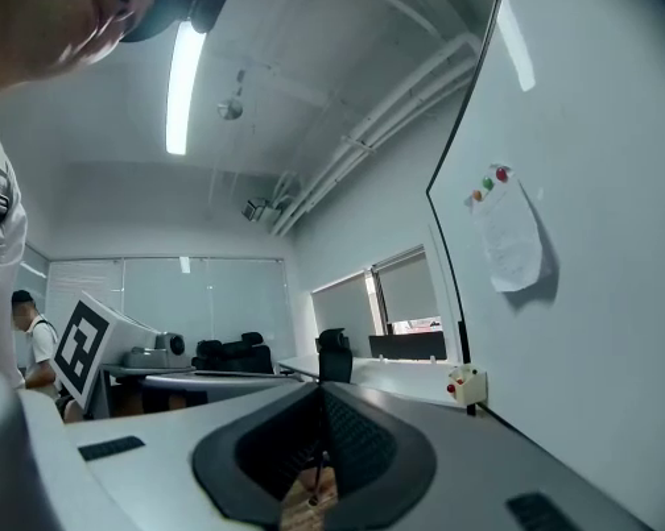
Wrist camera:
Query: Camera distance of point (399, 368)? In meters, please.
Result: Roughly 1.453 m from the viewpoint.
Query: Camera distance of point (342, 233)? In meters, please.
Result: Roughly 2.494 m from the viewpoint.
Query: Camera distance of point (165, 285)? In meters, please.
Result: Roughly 2.055 m from the viewpoint.
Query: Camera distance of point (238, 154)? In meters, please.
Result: Roughly 2.462 m from the viewpoint.
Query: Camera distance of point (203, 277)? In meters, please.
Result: Roughly 2.365 m from the viewpoint.
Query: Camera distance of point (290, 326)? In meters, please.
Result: Roughly 2.836 m from the viewpoint.
